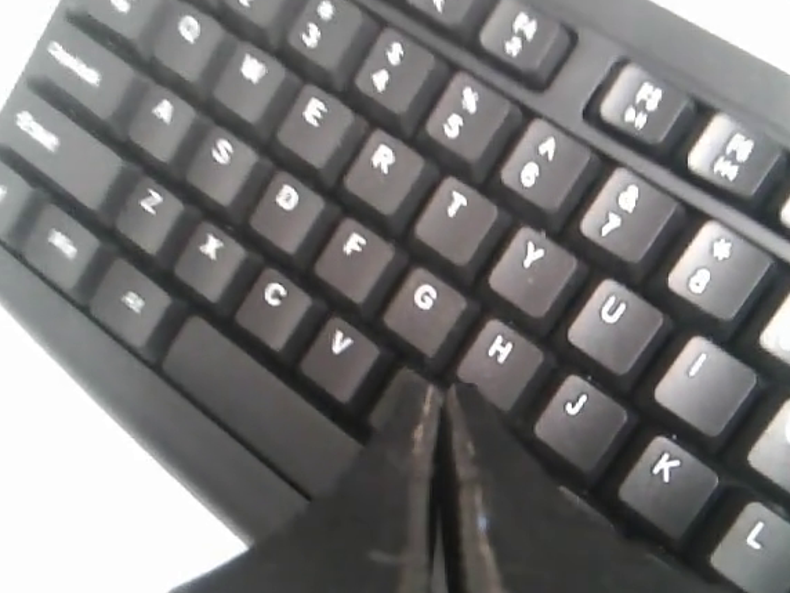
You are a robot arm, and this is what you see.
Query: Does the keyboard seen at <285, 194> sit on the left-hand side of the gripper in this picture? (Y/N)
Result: Y
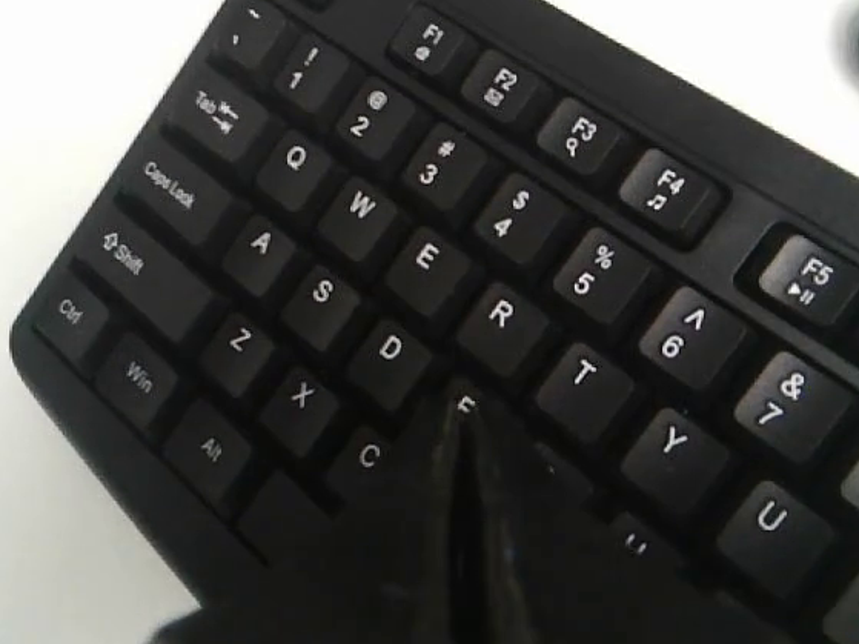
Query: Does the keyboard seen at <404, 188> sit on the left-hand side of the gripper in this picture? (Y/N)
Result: Y
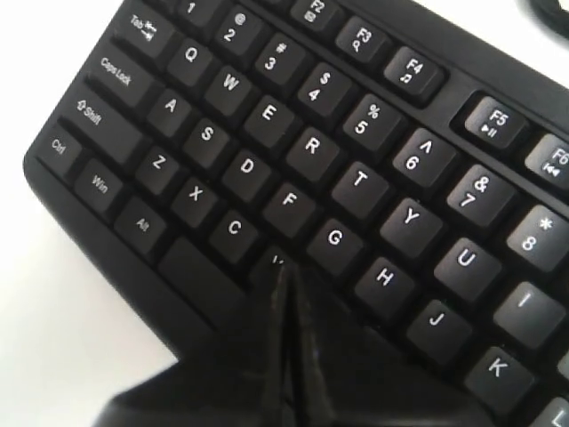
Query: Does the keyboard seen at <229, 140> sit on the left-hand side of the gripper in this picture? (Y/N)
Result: Y
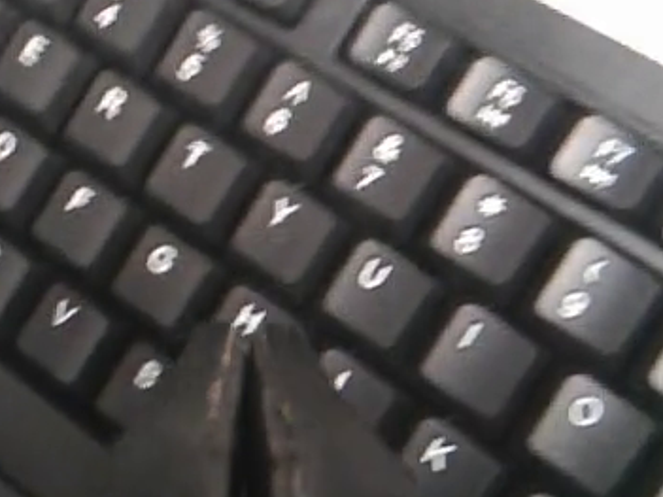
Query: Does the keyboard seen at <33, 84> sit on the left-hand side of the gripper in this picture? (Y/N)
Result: Y
